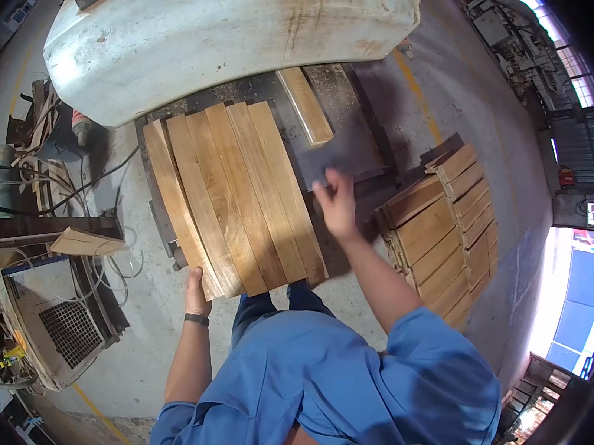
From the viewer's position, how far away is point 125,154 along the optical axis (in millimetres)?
1197

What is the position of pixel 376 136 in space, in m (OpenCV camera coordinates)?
(0.244, -0.264, 0.631)

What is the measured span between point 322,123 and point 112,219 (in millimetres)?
1471

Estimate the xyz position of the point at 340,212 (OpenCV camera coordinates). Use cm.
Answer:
(8.8, -2.0, 46.0)

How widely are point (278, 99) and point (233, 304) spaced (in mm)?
1272

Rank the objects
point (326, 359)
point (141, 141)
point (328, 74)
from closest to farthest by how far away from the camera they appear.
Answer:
point (326, 359)
point (141, 141)
point (328, 74)

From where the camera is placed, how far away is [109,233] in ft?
3.58

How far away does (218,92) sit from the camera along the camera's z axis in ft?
1.75

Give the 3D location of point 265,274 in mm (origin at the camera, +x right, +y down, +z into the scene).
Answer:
(-74, 123, 527)

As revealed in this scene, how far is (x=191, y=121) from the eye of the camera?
47.1cm

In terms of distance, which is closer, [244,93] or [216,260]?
[216,260]

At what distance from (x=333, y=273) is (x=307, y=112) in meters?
1.23

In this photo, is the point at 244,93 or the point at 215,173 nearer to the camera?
the point at 215,173

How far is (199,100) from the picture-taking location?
0.53 m

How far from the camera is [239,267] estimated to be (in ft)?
1.68

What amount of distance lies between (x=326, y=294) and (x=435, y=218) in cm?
89.4

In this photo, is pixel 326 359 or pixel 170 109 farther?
pixel 170 109

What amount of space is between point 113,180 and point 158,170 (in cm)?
112.5

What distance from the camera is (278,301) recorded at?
1.40 metres

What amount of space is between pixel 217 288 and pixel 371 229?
113.6 centimetres

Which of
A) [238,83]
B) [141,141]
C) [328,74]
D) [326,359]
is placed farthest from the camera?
[328,74]

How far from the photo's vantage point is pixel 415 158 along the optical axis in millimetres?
1653

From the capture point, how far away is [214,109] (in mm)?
483
